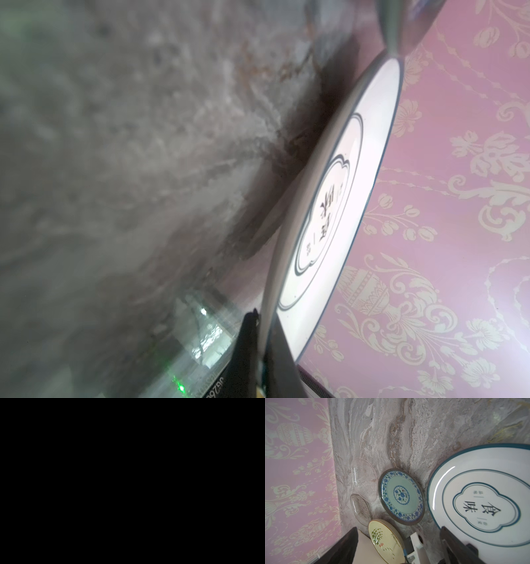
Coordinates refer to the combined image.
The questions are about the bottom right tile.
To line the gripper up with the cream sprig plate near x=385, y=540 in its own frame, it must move 28.4 cm down.
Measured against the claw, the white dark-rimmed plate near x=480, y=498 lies right.
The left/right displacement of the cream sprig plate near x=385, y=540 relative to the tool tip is 4.9 cm left.
